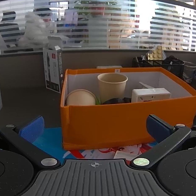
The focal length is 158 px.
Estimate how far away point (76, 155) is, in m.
0.267
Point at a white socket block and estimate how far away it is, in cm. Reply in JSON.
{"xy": [151, 94], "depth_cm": 31.6}
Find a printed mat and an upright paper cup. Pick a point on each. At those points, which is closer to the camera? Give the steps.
Printed mat: pixel (95, 152), depth ≈ 27.6 cm
Upright paper cup: pixel (112, 87), depth ≈ 35.9 cm
Comparison: 27.6 < 35.9
Closer: printed mat
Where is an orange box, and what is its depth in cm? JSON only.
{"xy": [128, 122], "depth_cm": 26.1}
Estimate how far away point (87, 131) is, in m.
0.260
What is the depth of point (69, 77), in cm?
42.3
